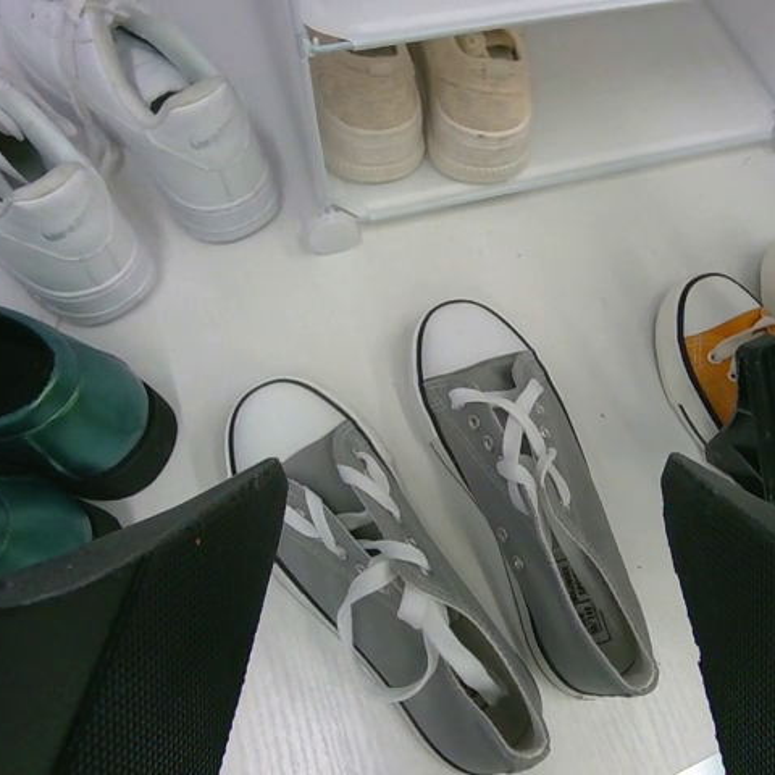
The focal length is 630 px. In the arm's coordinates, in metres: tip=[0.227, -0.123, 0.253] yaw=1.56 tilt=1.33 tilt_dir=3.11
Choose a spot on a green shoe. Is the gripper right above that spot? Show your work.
Green shoe: pixel (44, 404)
Where the gripper would land: (438, 581)
Gap right in the picture: about -0.187 m
Gap up in the picture: about 0.073 m
Picture right, in the arm's axes = (cos(yaw), sin(yaw)) = (cos(1.56), sin(1.56)) = (0.011, 1.000)
Picture up, in the arm's axes = (-sin(yaw), cos(yaw)) = (-1.000, 0.011)
Move = gap right * picture right + gap up * picture up = -0.187 * (0.011, 1.000) + 0.073 * (-1.000, 0.011) = (-0.075, -0.186) m
Goal = tip + move = (0.227, -0.123) + (-0.075, -0.186) = (0.152, -0.309) m
Distance to move = sqrt((-0.075)^2 + (-0.186)^2) = 0.201 m
Lined up (within 0.02 m)? 0.201 >= 0.02, so no
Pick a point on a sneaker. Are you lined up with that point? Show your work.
Sneaker: pixel (113, 60)
Where the gripper would land: (438, 581)
Gap right in the picture: about -0.211 m
Gap up in the picture: about 0.308 m
Picture right, in the arm's axes = (cos(yaw), sin(yaw)) = (cos(1.56), sin(1.56)) = (0.011, 1.000)
Picture up, in the arm's axes = (-sin(yaw), cos(yaw)) = (-1.000, 0.011)
Move = gap right * picture right + gap up * picture up = -0.211 * (0.011, 1.000) + 0.308 * (-1.000, 0.011) = (-0.310, -0.208) m
Goal = tip + move = (0.227, -0.123) + (-0.310, -0.208) = (-0.083, -0.331) m
Distance to move = sqrt((-0.310)^2 + (-0.208)^2) = 0.373 m
Lined up (within 0.02 m)? 0.373 >= 0.02, so no
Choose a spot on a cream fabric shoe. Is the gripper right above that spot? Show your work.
Cream fabric shoe: pixel (478, 71)
Where the gripper would land: (438, 581)
Gap right in the picture: about 0.018 m
Gap up in the picture: about 0.324 m
Picture right, in the arm's axes = (cos(yaw), sin(yaw)) = (cos(1.56), sin(1.56)) = (0.011, 1.000)
Picture up, in the arm's axes = (-sin(yaw), cos(yaw)) = (-1.000, 0.011)
Move = gap right * picture right + gap up * picture up = 0.018 * (0.011, 1.000) + 0.324 * (-1.000, 0.011) = (-0.324, 0.022) m
Goal = tip + move = (0.227, -0.123) + (-0.324, 0.022) = (-0.097, -0.101) m
Distance to move = sqrt((-0.324)^2 + 0.022^2) = 0.325 m
Lined up (within 0.02 m)? 0.325 >= 0.02, so no
